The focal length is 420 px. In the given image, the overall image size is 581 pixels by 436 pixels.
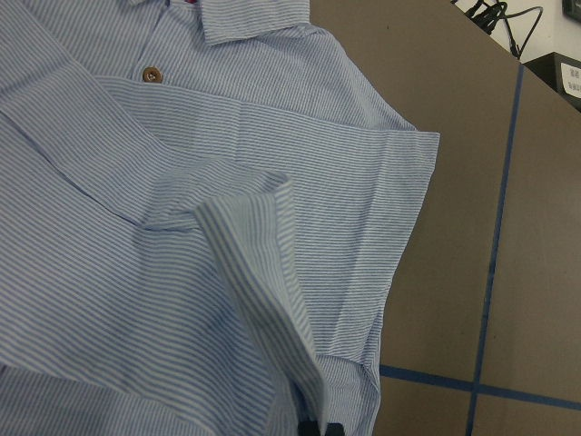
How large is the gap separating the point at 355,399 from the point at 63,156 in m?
0.293

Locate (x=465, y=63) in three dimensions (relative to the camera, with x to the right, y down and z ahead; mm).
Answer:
(199, -180, 481)

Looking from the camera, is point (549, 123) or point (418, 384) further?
point (549, 123)

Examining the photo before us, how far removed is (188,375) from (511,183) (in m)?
0.441

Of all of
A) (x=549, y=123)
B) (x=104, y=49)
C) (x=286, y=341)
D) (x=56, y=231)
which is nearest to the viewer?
(x=286, y=341)

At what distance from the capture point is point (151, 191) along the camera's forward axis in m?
0.284

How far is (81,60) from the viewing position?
27.2cm

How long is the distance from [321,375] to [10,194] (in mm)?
204

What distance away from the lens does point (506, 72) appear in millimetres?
523

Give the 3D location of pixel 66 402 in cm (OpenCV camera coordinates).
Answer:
(-13.4, 10.9, 25.2)

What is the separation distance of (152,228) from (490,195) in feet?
1.266

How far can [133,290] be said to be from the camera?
0.271m

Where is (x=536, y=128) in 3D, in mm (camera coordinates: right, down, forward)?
(321, -120, 550)

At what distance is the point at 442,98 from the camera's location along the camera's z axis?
0.457 m

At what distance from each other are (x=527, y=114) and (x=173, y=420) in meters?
0.534

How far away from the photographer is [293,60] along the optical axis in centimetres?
35.6

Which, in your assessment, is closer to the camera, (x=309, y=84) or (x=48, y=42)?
(x=48, y=42)

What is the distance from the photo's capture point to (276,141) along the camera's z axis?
33.9 centimetres

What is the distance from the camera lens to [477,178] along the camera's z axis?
0.478m

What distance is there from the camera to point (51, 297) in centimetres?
24.5

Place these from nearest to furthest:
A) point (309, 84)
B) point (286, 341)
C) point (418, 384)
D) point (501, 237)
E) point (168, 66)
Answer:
point (286, 341)
point (168, 66)
point (309, 84)
point (418, 384)
point (501, 237)

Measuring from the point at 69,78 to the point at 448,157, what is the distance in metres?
0.364

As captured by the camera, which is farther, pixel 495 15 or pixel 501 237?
pixel 495 15
